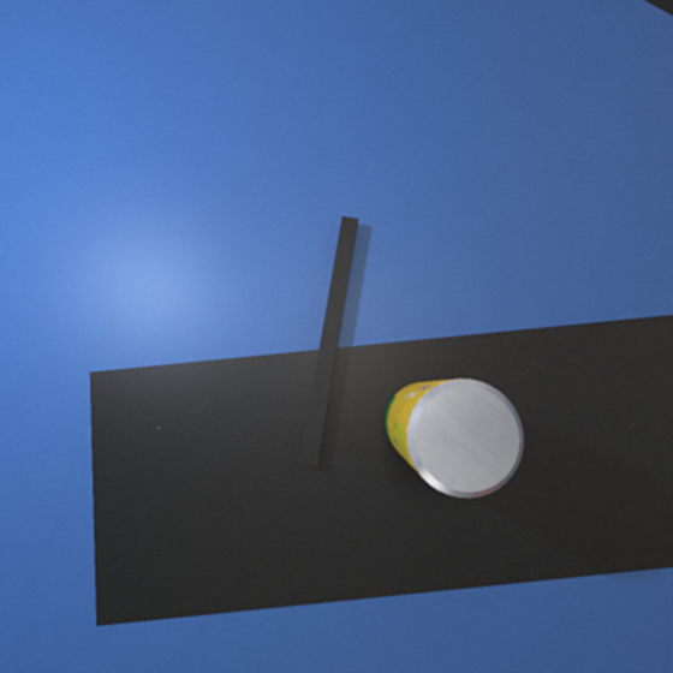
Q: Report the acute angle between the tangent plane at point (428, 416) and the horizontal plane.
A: approximately 1 degree
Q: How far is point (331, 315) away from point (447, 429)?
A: approximately 6.0 inches
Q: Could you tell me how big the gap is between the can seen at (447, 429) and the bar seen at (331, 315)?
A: approximately 1.9 inches
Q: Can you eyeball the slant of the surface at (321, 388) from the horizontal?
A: approximately 0 degrees
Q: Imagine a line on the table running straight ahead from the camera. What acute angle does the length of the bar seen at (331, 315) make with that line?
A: approximately 12 degrees
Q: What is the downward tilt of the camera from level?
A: approximately 83 degrees
